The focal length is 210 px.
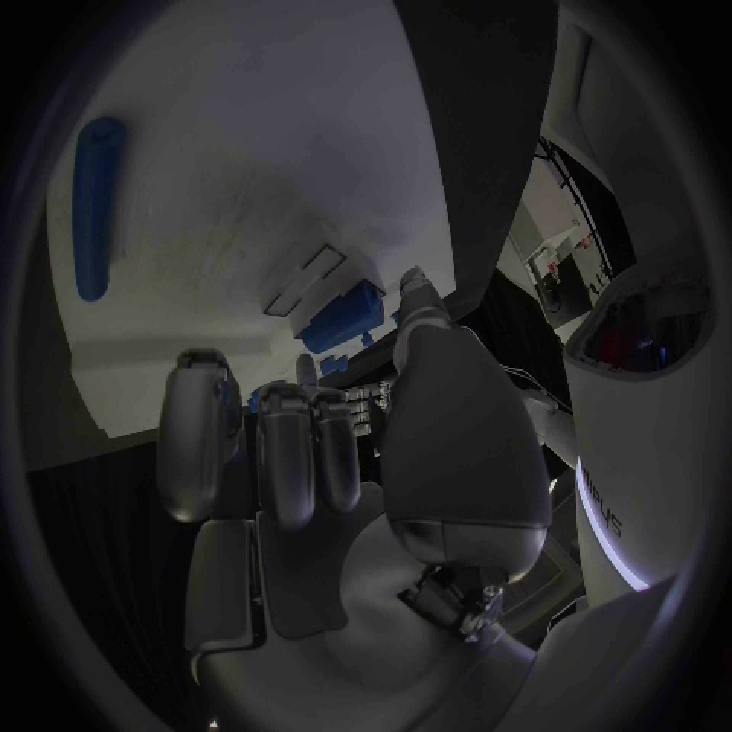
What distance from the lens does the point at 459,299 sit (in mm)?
373

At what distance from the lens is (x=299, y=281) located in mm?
105

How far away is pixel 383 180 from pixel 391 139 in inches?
0.74

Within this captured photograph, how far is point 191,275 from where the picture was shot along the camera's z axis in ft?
0.242

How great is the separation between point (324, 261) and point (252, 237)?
37 millimetres

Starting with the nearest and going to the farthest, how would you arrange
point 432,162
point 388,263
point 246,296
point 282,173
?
1. point 282,173
2. point 432,162
3. point 246,296
4. point 388,263

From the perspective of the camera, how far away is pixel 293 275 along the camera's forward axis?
0.325 ft

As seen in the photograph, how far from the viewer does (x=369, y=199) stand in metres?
0.091

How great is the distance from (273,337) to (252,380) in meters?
0.078

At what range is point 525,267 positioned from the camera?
101.6 centimetres

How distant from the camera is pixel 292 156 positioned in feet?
0.186

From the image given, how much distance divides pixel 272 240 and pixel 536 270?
156.4cm

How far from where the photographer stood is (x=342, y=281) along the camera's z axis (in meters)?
0.118

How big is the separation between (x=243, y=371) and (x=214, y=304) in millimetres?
87

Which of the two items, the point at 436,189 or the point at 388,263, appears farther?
the point at 388,263

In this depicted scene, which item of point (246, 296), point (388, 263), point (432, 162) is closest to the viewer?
point (432, 162)

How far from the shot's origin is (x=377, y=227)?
112 mm

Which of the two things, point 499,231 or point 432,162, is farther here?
point 499,231

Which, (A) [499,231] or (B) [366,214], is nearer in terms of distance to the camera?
(B) [366,214]

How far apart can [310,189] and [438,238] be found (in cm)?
11.7

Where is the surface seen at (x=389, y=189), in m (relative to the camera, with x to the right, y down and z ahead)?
(0.015, -0.072, 0.090)

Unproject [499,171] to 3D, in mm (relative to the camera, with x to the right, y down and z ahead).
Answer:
(97, -109, 99)

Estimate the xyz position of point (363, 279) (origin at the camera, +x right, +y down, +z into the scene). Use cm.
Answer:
(0.2, -4.1, 11.8)
